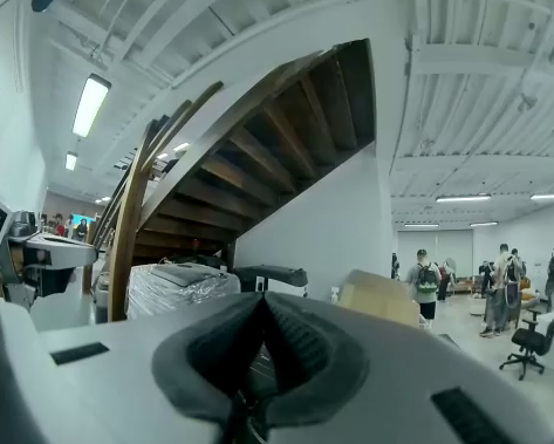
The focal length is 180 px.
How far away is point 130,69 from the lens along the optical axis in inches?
34.71

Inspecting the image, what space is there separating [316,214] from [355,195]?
46.6cm

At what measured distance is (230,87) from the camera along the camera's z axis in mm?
1013

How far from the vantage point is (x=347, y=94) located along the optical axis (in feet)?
3.853

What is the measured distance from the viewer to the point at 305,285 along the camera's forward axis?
5.249 feet

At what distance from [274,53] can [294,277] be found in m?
1.631

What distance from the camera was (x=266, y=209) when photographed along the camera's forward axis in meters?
2.126

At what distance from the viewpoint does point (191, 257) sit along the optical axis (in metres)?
1.751

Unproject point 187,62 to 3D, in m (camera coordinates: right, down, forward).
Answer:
(-0.679, -1.238, 0.957)

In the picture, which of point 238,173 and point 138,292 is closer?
point 138,292

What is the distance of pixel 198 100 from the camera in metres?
1.018

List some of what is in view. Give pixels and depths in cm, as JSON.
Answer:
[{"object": "wooden staircase", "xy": [240, 143], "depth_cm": 107.2}]

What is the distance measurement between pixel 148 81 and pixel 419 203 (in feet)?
17.138

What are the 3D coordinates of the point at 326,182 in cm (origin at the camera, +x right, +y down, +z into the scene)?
(55.2, -43.8, 190.5)

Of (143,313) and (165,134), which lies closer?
(143,313)

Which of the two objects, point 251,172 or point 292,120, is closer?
point 292,120

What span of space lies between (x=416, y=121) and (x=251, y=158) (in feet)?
5.639

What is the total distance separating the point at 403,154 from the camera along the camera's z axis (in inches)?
79.25
